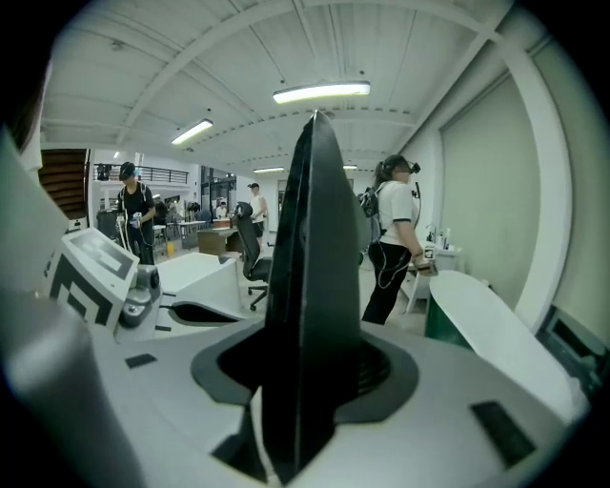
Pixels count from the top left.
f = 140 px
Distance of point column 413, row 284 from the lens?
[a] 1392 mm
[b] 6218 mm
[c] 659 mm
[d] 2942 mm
a
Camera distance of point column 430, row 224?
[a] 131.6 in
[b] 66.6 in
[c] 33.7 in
b
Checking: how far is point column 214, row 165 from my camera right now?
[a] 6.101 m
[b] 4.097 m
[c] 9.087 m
b
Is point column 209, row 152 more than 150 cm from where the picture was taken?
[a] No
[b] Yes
b
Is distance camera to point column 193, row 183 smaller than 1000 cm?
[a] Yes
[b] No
a
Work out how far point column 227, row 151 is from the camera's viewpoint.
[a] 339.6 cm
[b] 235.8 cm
a
